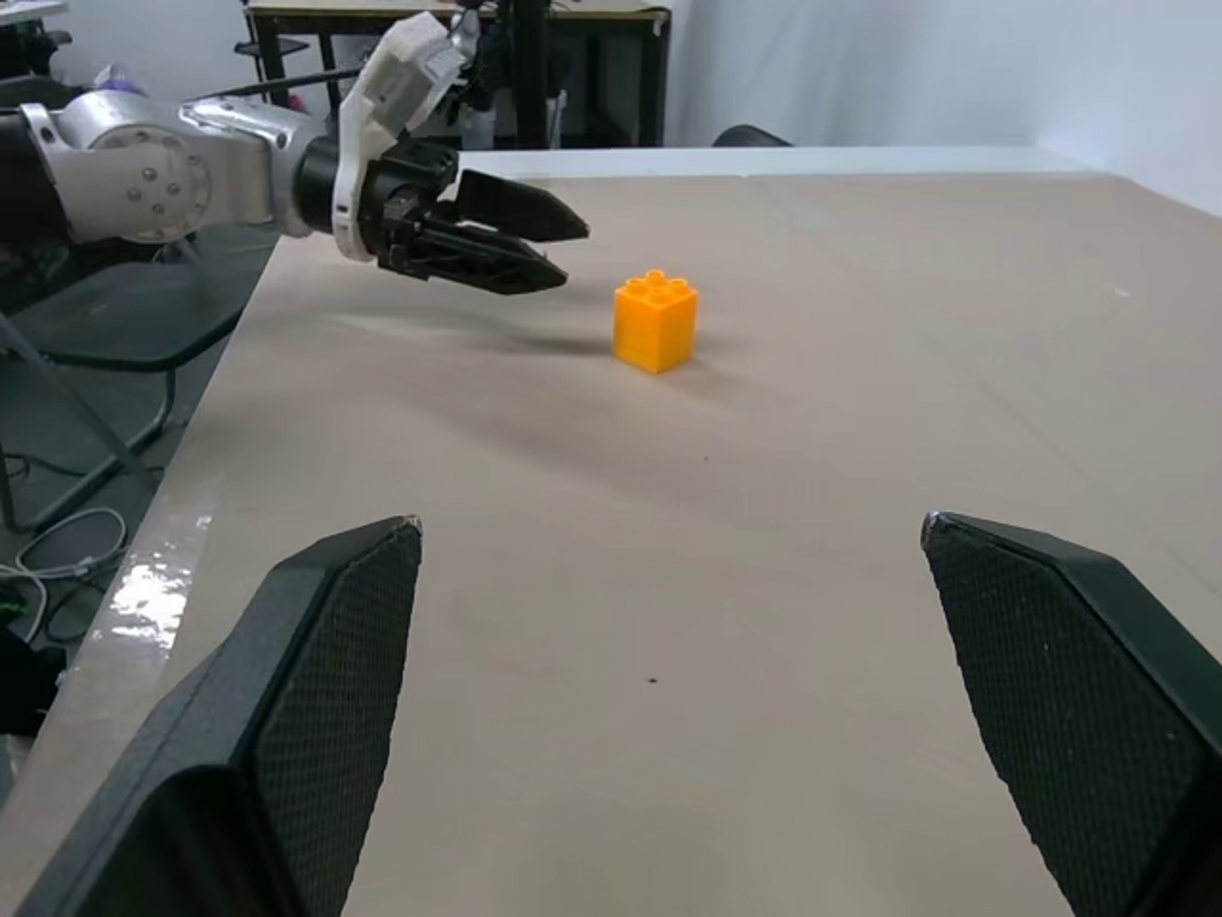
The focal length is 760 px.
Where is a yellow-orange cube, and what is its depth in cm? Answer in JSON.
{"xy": [653, 321], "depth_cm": 36.3}
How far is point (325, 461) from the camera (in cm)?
31.7
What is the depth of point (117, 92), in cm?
34.4
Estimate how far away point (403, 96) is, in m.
0.349
